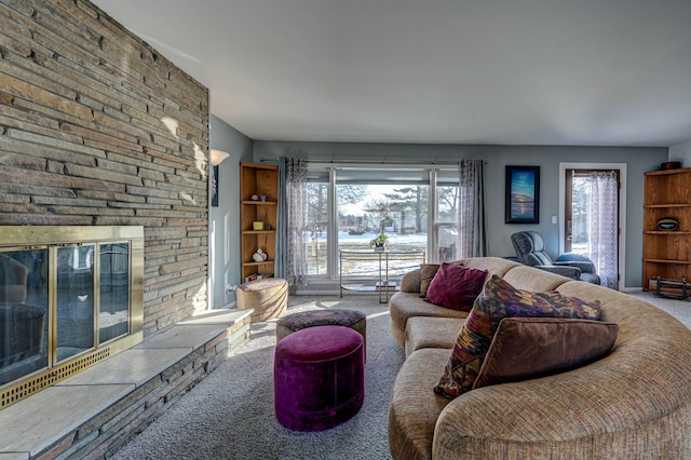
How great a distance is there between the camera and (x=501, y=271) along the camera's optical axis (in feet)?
8.38

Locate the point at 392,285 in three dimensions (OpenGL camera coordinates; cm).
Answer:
(69, -82, -457)

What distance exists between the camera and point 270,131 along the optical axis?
4.21 metres

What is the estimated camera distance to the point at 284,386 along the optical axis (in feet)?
5.64

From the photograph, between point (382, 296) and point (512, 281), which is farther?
point (382, 296)

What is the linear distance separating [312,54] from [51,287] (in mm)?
2118

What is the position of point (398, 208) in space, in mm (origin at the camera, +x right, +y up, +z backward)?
(852, 336, -4945)

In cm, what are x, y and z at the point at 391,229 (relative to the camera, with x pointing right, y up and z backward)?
(73, 1, -495)

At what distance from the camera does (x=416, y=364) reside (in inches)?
59.6

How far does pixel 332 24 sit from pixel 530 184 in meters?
4.28

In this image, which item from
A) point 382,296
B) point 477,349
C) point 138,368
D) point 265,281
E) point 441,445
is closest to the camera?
point 441,445

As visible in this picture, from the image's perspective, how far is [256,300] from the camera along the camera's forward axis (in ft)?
10.9

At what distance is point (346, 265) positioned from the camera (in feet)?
16.1

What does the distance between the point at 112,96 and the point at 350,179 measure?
3.30 meters

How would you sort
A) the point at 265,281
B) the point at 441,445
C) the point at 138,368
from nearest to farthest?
1. the point at 441,445
2. the point at 138,368
3. the point at 265,281

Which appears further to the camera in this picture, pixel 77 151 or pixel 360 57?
pixel 360 57

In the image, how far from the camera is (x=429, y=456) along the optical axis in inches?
38.4

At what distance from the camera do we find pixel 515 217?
16.1 ft

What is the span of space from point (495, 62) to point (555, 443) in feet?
8.18

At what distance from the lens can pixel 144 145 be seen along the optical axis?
2.17 m

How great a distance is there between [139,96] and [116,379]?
1.78 metres

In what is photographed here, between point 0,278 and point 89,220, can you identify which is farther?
point 89,220

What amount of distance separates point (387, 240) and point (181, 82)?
3.15 meters
